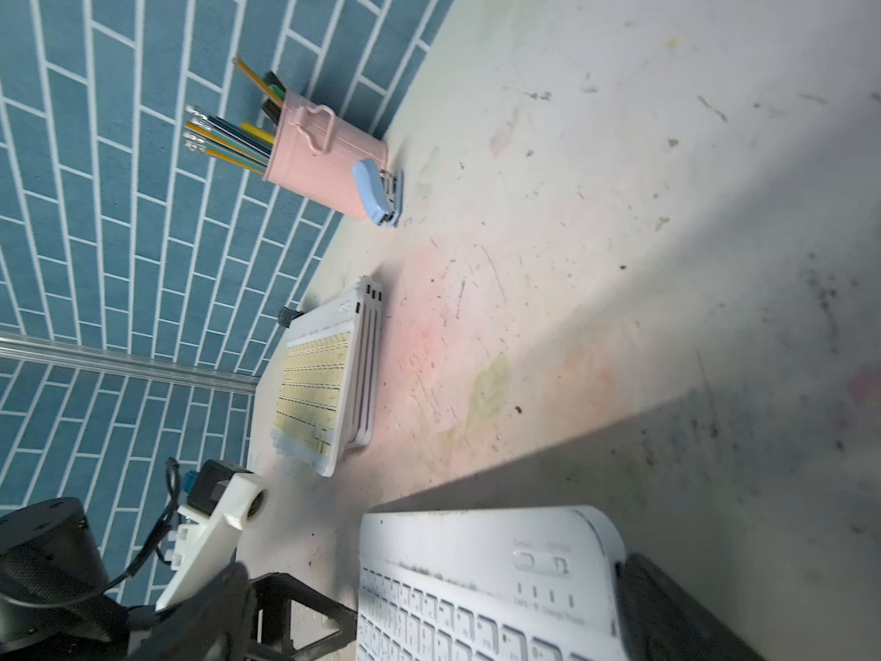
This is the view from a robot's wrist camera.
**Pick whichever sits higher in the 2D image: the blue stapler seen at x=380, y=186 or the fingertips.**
The blue stapler seen at x=380, y=186

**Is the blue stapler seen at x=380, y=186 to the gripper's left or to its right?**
Left

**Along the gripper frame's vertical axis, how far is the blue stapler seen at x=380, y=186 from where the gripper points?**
Up by 2.2 inches

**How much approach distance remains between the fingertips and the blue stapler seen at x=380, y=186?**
13.3 inches

